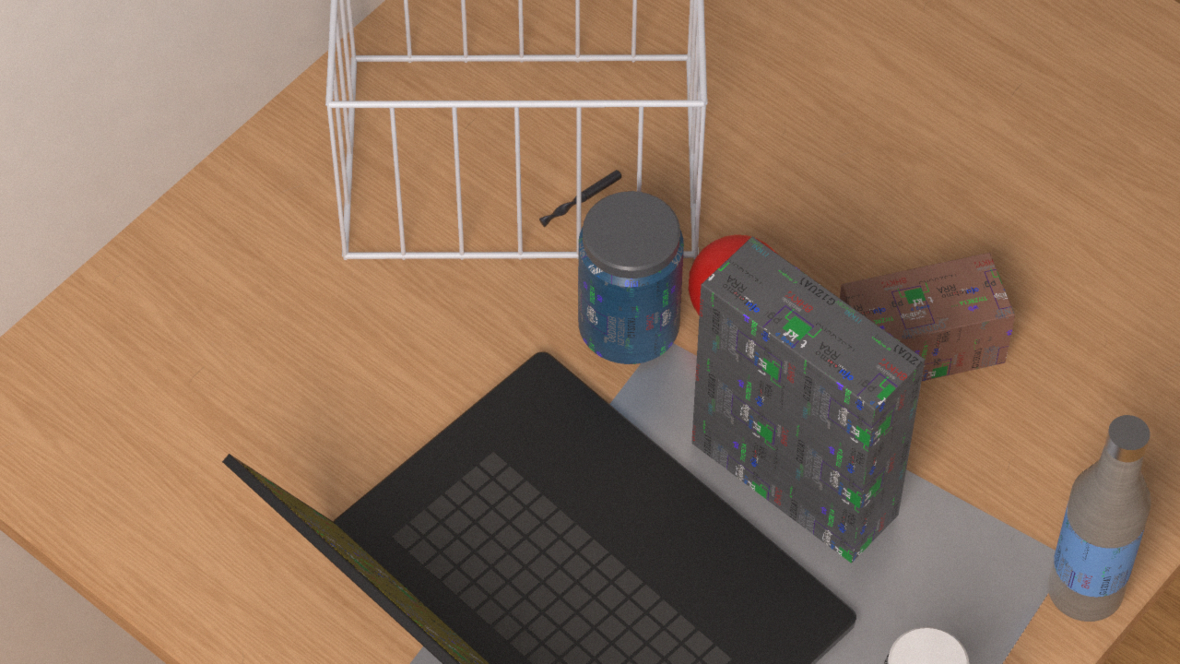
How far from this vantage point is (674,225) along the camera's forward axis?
2484 millimetres

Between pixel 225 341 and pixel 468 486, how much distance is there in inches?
9.93

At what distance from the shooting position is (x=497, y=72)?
2747 mm

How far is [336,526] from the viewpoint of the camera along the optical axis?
246.0cm

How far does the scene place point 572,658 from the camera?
2411 millimetres

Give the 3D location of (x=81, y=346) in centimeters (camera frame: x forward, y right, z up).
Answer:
(258.6, -41.9, -1.2)

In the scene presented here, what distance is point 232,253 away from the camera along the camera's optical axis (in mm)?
2639

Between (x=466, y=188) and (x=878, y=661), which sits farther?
(x=466, y=188)

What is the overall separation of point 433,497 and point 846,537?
328 millimetres

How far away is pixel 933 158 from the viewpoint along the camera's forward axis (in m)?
2.70

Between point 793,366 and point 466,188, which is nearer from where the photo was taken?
point 793,366

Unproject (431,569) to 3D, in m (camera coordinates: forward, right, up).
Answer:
(2.454, -0.124, -0.186)

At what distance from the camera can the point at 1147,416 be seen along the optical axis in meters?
2.55

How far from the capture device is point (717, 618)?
2.43 m

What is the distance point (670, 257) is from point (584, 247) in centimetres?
6.9

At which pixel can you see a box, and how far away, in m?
(941, 313), 2.522 m

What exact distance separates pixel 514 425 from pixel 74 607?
64.7 centimetres
